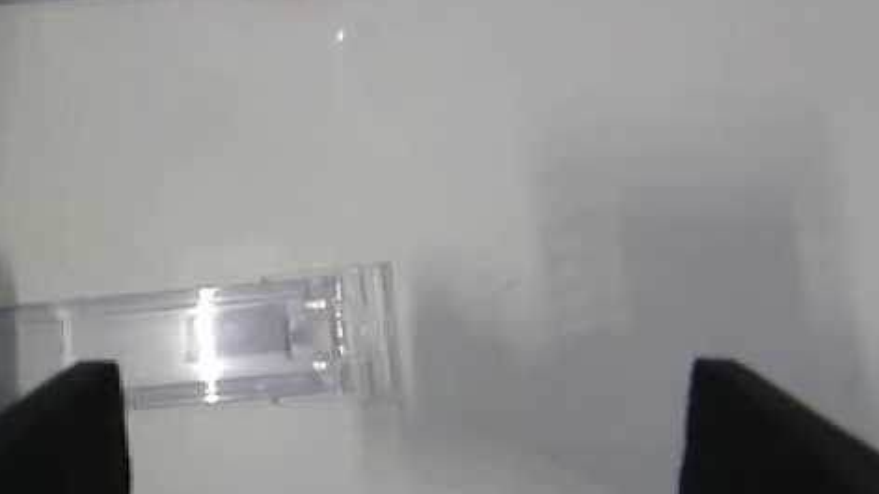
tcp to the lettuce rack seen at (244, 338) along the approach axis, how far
About 13.9 centimeters along the axis.
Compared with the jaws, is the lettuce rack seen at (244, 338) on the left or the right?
Going by the photo, left.
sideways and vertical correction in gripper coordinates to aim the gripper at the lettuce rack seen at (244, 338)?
It's 4.8 centimeters to the left and 6.2 centimeters down in the gripper's frame.
